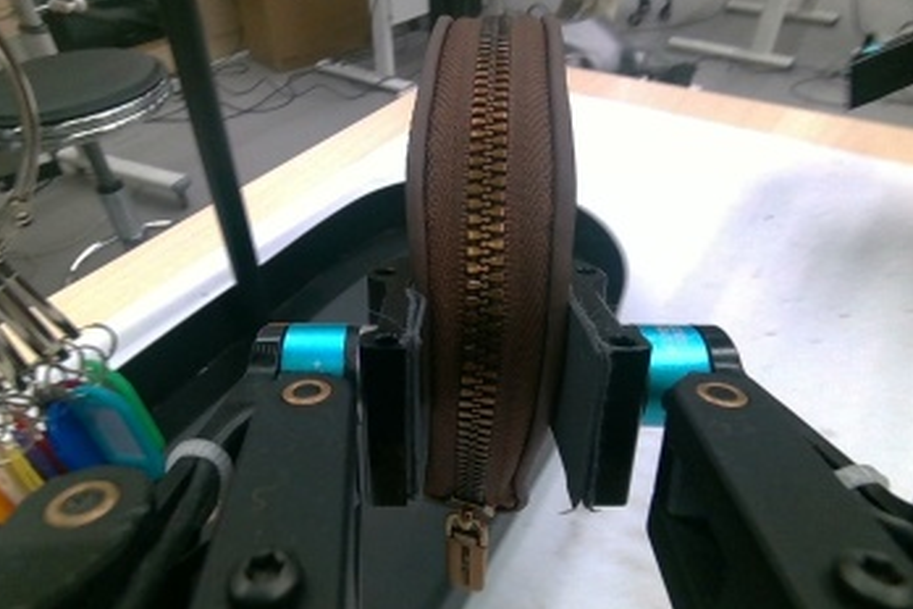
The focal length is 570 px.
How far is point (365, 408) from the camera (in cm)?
8.1
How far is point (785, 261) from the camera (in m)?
0.311
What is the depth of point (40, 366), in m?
0.162
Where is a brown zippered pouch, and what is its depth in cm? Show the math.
Location: (489, 153)
Edge pixels: (428, 301), (568, 301)
Size in the image = 568 - 428 = 140 px
True size ≈ 2.2 cm
Distance = focal length · true size / size in the image = 570 · 2.2 / 140 = 9.0 cm
